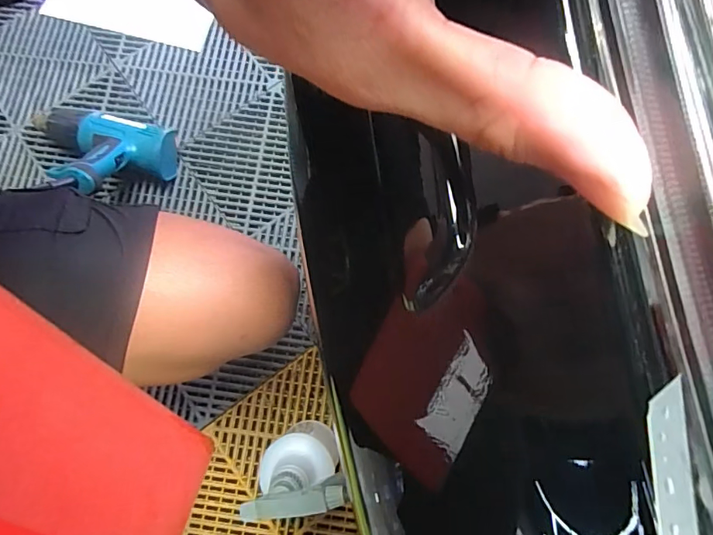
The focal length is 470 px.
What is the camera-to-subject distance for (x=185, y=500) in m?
0.146

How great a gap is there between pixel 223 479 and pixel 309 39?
0.701m

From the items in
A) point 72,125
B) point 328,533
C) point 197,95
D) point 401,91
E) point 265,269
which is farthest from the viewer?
point 197,95

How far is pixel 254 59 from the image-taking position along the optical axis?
0.814 meters

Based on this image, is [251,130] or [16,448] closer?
[16,448]

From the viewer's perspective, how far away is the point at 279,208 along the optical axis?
76.2 cm

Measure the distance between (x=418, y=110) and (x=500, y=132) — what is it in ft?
0.062

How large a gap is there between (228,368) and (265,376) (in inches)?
2.27

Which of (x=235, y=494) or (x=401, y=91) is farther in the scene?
(x=235, y=494)

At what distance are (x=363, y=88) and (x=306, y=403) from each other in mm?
652

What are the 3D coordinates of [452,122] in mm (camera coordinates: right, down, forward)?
(20, -30, 98)

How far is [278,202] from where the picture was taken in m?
0.764

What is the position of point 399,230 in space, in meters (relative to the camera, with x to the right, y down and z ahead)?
(0.031, -0.026, 0.337)

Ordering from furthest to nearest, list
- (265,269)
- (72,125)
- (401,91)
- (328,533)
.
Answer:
(72,125)
(328,533)
(265,269)
(401,91)

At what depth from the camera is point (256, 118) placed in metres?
0.798

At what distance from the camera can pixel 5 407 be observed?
10.3cm

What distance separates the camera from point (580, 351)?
0.724 feet

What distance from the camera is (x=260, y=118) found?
2.615 feet

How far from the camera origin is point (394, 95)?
0.101 metres

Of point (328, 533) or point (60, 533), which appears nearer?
point (60, 533)

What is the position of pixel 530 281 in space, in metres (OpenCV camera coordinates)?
(0.085, 0.007, 0.230)

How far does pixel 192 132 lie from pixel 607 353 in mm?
737
